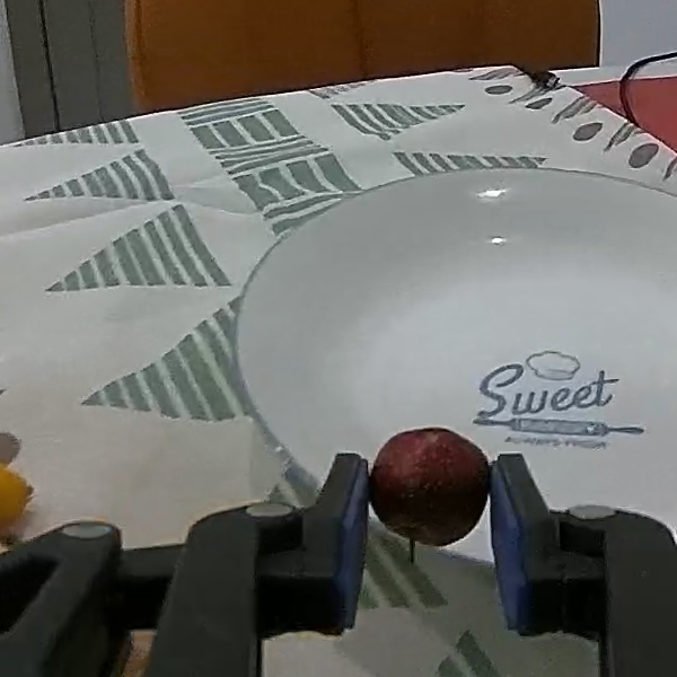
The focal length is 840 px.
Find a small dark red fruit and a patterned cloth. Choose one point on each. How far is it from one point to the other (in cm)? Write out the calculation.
Small dark red fruit: at (431, 476), depth ≈ 14.0 cm
Patterned cloth: at (36, 302), depth ≈ 32.0 cm
Offset in the image plane ≈ 16.6 cm
Depth offset = 32.0 − 14.0 = 18.0 cm
Distance = √(offset in the image plane² + depth offset²) = √(16.6² + 18.0²) = 24.5 cm
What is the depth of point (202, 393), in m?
0.281
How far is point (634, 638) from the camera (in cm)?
7.3
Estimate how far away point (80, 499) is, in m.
0.238
